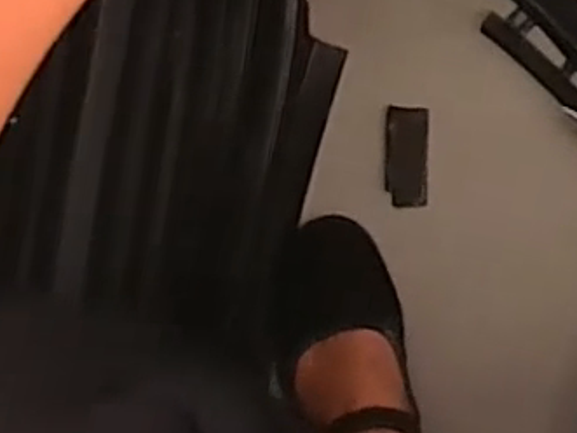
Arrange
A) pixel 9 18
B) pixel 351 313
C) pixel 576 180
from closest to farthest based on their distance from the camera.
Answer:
pixel 9 18
pixel 576 180
pixel 351 313

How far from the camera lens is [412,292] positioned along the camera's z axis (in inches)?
27.88

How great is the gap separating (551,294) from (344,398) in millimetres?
164

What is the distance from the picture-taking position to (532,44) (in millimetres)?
672

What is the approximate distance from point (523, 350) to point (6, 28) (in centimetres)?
49.3

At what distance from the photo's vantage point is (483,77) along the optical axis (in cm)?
68.3

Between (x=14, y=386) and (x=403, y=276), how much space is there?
0.383 m

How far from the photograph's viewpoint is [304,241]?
0.720 m

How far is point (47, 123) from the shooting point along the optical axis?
47.2 centimetres

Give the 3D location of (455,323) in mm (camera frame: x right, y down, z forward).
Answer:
(121, 78, 700)

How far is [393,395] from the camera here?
2.223 feet

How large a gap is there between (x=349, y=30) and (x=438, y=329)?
0.737ft

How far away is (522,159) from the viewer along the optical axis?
0.682 meters

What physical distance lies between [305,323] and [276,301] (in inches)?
1.19

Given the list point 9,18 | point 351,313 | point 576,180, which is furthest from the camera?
point 351,313

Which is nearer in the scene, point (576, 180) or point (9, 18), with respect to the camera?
point (9, 18)

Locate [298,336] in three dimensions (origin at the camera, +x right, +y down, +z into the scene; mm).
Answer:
(8, 86, 715)

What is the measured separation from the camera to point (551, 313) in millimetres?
682

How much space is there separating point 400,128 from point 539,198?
11.2 cm

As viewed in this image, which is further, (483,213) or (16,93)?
(483,213)

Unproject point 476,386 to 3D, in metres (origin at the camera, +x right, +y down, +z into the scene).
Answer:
(0.136, 0.123, 0.697)

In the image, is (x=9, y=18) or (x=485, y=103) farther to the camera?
(x=485, y=103)

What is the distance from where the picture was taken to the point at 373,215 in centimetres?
70.8
